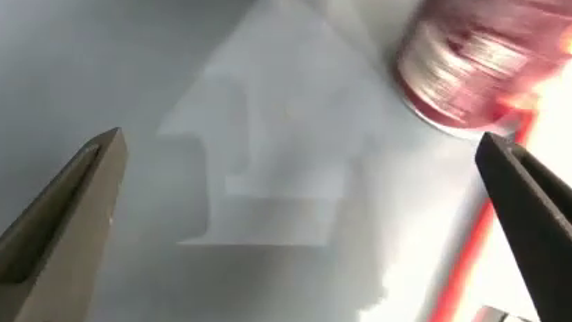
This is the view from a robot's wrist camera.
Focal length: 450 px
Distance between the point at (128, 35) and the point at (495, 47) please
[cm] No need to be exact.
16 cm.

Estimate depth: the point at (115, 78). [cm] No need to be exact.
21 cm.

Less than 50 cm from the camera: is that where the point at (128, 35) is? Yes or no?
Yes.

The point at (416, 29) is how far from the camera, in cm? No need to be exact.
19 cm.

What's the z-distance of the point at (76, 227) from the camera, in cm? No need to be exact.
9 cm.

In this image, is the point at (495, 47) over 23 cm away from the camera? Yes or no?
No.

